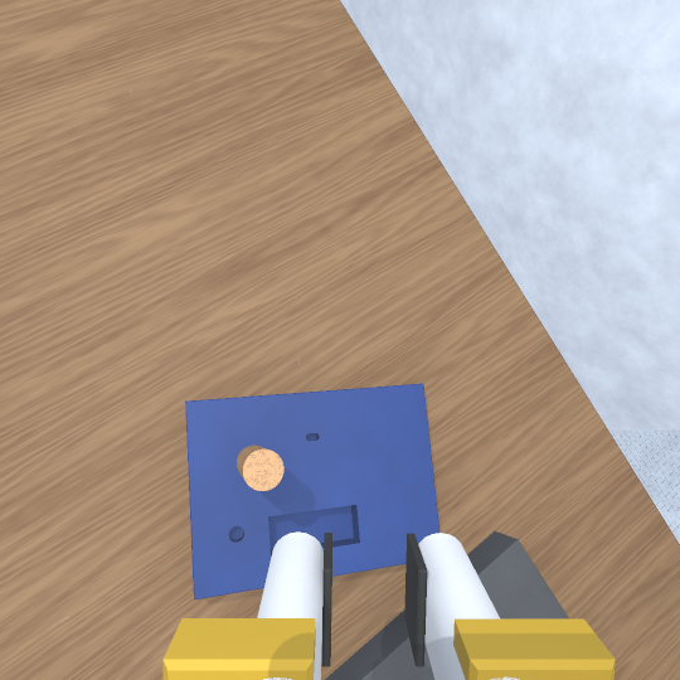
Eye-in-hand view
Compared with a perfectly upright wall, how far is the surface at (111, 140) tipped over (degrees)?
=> 90°
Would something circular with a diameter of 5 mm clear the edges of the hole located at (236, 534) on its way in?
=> yes
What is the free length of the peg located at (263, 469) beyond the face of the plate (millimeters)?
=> 53 mm
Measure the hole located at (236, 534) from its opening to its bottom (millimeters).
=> 6 mm
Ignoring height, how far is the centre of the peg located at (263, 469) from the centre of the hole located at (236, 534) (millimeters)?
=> 37 mm
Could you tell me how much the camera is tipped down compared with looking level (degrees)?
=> 73°
